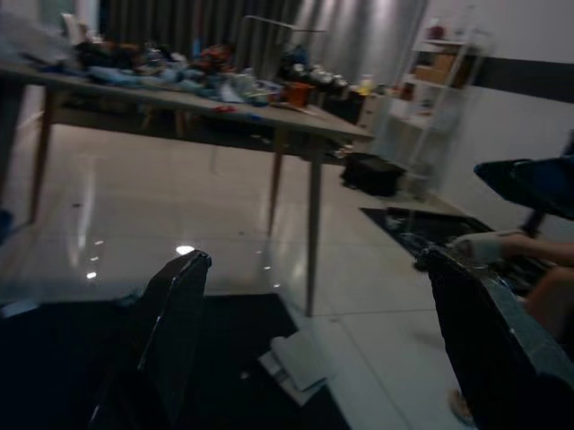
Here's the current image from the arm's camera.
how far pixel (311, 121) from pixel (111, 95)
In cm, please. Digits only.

54.8

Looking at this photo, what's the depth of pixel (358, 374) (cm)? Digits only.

117.6

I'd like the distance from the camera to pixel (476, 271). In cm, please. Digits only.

8.8

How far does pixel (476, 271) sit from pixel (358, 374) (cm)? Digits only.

121.2

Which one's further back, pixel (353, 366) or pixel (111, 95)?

pixel (353, 366)

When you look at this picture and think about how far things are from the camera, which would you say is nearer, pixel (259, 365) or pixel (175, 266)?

pixel (175, 266)

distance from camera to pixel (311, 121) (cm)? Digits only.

111.6

